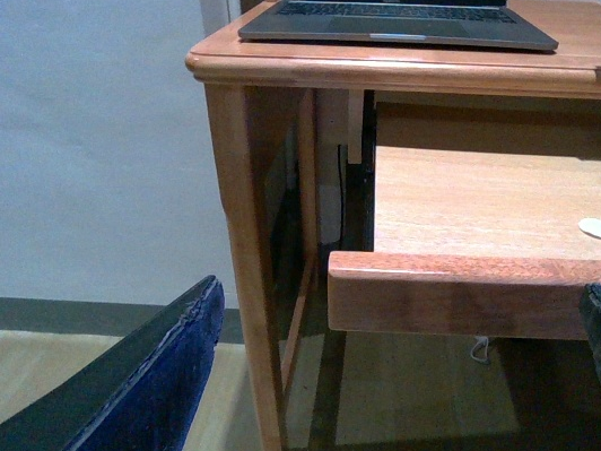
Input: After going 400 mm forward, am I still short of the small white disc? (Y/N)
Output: N
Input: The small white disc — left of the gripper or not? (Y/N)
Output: N
